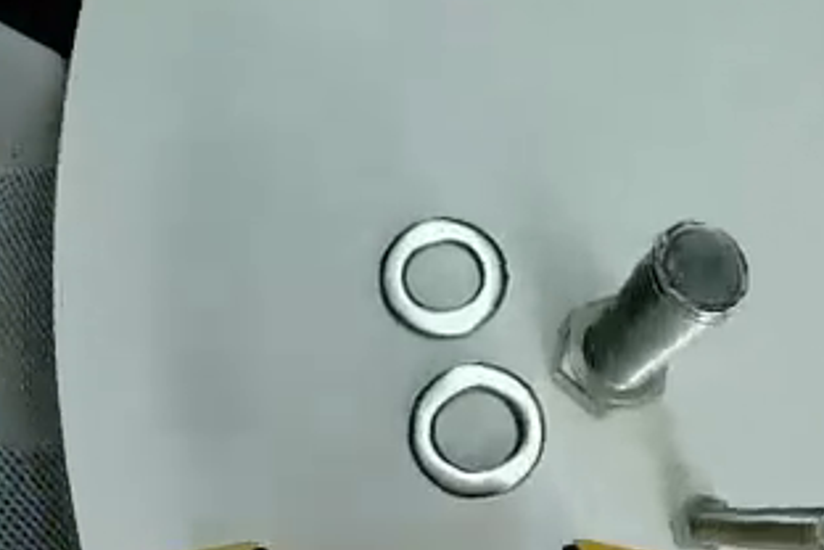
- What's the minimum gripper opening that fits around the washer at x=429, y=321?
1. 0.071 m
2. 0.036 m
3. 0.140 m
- 2
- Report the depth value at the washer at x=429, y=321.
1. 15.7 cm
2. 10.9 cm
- 1
